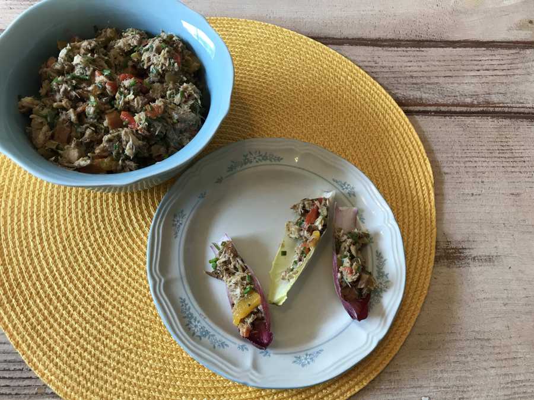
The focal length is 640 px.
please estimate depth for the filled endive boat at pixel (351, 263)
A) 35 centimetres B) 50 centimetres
B) 50 centimetres
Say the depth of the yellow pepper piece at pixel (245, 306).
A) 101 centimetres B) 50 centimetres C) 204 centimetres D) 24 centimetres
B) 50 centimetres
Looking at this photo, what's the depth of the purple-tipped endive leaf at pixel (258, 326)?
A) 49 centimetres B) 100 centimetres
A) 49 centimetres
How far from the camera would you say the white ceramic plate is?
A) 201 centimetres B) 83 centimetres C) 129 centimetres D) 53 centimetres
D) 53 centimetres
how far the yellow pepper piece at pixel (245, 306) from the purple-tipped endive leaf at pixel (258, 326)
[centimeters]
2 centimetres
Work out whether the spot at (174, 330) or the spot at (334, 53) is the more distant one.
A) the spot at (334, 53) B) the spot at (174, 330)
A) the spot at (334, 53)
